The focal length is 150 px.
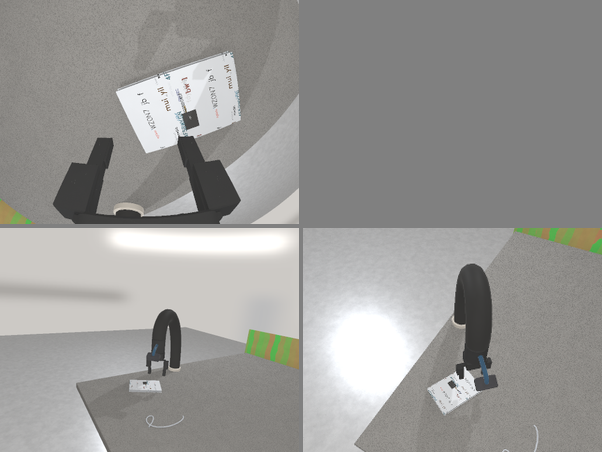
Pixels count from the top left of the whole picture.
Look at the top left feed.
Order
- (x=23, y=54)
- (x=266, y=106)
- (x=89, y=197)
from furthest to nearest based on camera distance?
(x=266, y=106) > (x=23, y=54) > (x=89, y=197)

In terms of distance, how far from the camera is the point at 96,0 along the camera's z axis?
0.520 feet

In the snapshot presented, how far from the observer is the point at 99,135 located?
0.259m

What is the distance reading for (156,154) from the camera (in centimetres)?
28.0

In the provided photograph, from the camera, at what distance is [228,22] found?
173 millimetres

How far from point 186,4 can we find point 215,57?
0.285 ft

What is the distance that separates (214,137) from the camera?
0.873ft

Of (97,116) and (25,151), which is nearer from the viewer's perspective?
(97,116)

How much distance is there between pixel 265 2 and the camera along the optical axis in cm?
15.0

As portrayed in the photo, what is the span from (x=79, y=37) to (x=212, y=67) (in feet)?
0.652

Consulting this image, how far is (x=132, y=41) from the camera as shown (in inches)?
7.43

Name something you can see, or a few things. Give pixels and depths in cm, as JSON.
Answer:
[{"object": "book", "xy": [183, 102], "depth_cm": 21.7}]

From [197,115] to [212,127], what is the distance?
0.039 meters

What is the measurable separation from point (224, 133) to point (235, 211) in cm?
267.5

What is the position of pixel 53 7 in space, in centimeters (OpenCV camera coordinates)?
(-14.9, -15.8, 15.6)

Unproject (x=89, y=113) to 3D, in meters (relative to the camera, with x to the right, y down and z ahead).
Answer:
(-0.102, 0.004, 0.239)

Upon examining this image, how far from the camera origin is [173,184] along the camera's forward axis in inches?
12.95
